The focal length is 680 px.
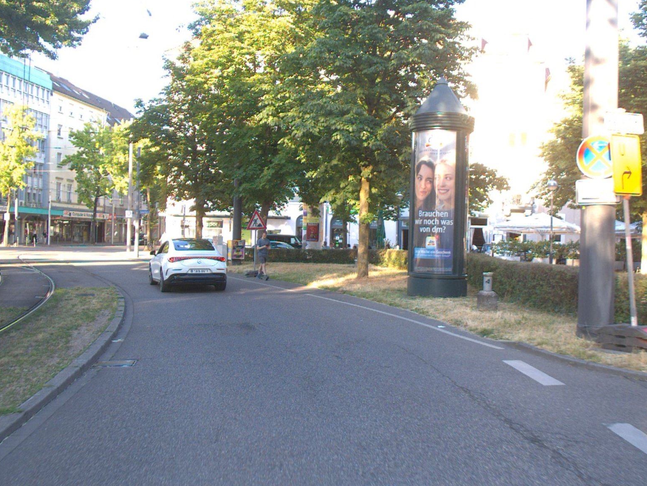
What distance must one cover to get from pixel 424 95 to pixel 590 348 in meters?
11.3

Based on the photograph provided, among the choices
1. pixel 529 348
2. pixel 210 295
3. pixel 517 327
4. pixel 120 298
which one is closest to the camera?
pixel 529 348

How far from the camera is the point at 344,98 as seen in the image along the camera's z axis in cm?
1983

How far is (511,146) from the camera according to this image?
6230 centimetres

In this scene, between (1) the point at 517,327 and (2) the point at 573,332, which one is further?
(1) the point at 517,327

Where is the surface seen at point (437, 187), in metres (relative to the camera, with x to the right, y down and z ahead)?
(2.84, -1.30, 16.80)

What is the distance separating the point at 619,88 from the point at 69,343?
19140 mm

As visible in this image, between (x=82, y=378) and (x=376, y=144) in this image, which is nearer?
(x=82, y=378)

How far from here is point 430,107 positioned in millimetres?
16998

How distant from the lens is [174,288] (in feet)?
61.1

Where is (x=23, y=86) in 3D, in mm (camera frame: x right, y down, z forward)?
(-34226, -17073, 78216)

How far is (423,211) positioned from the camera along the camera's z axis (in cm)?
1697

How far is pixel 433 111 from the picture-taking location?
16846 millimetres

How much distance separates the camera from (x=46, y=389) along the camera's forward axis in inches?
269

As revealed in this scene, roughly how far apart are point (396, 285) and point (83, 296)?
864cm

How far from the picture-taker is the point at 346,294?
18.7 metres

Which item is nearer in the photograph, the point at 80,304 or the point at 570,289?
the point at 570,289

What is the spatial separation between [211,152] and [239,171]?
5.88 metres

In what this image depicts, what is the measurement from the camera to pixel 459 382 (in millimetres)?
7322

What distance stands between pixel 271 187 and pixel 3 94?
57792mm

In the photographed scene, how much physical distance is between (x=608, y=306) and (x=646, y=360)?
372 cm

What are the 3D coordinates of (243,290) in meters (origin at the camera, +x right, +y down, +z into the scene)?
(-2.30, 1.32, 19.73)

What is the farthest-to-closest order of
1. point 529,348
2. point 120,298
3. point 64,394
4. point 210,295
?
point 210,295, point 120,298, point 529,348, point 64,394
